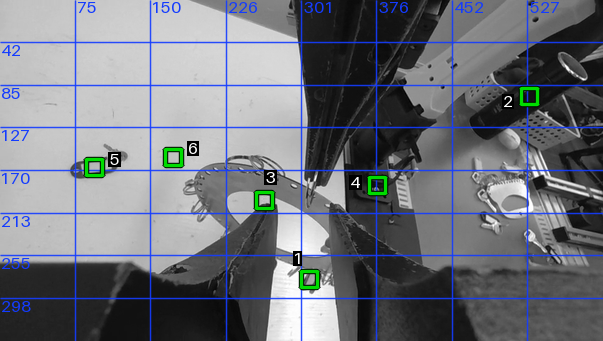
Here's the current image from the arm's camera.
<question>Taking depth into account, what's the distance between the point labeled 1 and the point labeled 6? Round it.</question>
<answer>24 cm</answer>
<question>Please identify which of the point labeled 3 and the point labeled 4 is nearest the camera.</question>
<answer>The point labeled 3</answer>
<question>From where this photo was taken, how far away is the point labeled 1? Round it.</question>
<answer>41 cm</answer>
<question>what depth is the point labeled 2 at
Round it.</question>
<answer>62 cm</answer>
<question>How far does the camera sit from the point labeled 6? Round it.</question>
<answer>41 cm</answer>
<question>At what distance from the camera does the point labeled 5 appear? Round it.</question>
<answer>37 cm</answer>
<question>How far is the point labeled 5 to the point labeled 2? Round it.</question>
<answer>77 cm</answer>
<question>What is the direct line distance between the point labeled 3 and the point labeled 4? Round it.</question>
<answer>20 cm</answer>
